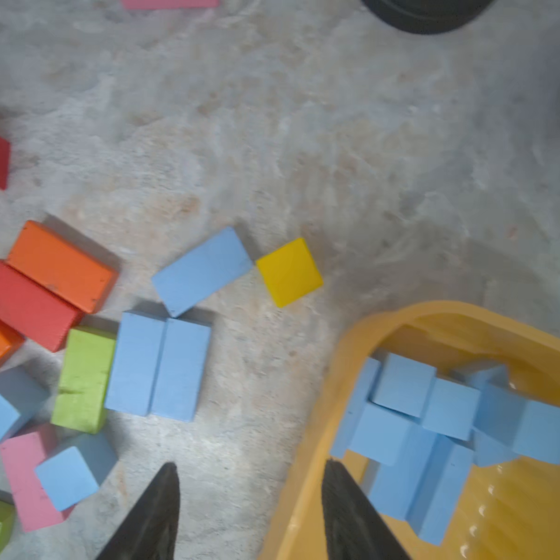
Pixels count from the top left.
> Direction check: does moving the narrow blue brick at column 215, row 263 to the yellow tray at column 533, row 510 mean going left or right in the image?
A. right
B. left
A
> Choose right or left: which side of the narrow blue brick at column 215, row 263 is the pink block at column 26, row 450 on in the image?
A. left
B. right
A
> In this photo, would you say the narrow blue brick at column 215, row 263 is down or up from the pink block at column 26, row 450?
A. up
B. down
A
